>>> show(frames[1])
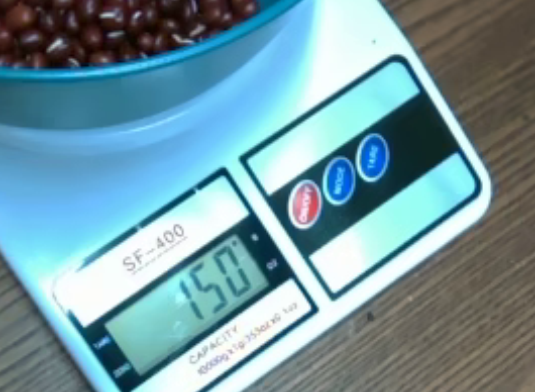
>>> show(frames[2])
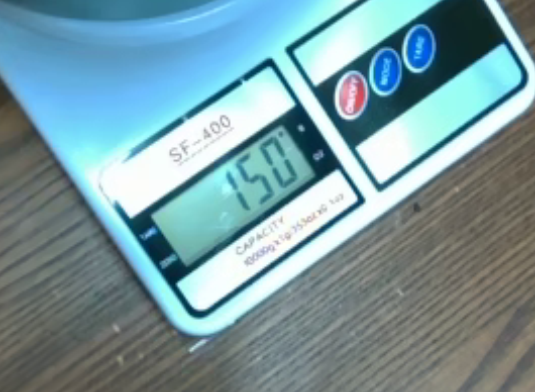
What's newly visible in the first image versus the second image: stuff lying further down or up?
up
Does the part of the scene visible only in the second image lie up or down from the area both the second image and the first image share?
down
